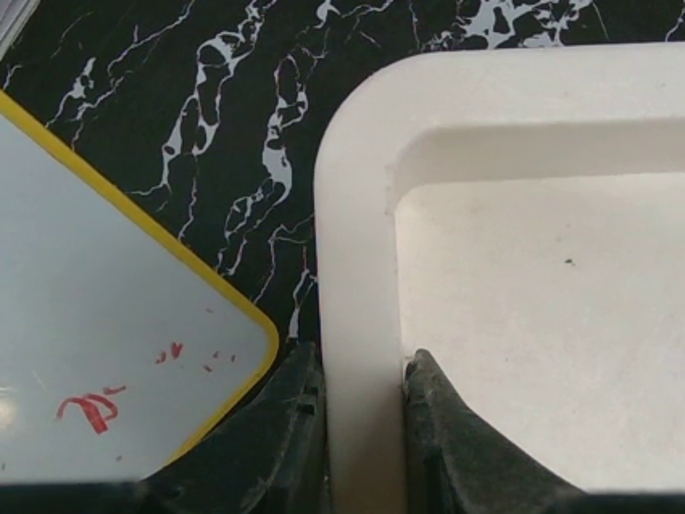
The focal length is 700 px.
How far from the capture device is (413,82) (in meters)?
0.13

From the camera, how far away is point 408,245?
0.16 meters

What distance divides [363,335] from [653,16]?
0.38 m

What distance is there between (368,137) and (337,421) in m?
0.05

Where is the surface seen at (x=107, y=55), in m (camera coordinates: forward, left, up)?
(0.426, 0.140, 0.120)

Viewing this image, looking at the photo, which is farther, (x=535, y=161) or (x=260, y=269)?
(x=260, y=269)

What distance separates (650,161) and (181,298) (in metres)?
0.22

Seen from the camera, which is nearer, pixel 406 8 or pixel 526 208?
pixel 526 208

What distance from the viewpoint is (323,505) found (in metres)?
0.13

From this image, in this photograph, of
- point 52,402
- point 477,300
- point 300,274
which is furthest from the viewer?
point 300,274

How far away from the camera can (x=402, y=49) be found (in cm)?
41.9

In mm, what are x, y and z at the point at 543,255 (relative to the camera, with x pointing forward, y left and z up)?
(158, -46, 0)

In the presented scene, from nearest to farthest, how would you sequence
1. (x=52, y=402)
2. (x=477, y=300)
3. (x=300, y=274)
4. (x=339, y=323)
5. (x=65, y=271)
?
(x=339, y=323), (x=477, y=300), (x=65, y=271), (x=52, y=402), (x=300, y=274)

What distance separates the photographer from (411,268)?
15.9 centimetres

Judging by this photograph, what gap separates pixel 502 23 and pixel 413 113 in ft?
1.04

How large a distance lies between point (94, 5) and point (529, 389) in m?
0.38

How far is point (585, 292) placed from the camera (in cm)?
15.7

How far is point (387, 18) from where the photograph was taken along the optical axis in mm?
422

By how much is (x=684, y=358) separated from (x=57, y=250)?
8.91 inches

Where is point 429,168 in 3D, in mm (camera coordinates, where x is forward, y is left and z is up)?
(151, -19, 19)

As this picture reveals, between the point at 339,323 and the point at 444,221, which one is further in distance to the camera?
the point at 444,221

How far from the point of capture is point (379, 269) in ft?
0.44

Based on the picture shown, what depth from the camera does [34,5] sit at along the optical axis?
433 millimetres
